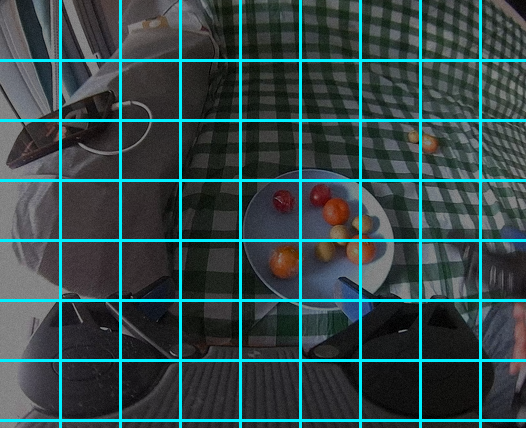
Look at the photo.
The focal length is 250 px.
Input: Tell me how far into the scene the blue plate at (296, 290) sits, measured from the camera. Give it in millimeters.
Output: approximately 266 mm
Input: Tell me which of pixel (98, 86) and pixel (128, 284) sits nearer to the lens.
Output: pixel (128, 284)
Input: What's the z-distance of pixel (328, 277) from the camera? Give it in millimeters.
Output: approximately 282 mm
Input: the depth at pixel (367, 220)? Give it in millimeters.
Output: approximately 300 mm
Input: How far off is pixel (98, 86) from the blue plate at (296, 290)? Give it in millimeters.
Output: approximately 364 mm
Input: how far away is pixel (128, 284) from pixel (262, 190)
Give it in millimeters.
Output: approximately 201 mm
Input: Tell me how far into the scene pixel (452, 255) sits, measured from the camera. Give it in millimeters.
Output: approximately 288 mm
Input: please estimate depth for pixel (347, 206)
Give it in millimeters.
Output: approximately 305 mm
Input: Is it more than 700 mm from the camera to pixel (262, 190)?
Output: no
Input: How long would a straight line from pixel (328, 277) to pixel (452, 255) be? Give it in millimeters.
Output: approximately 218 mm
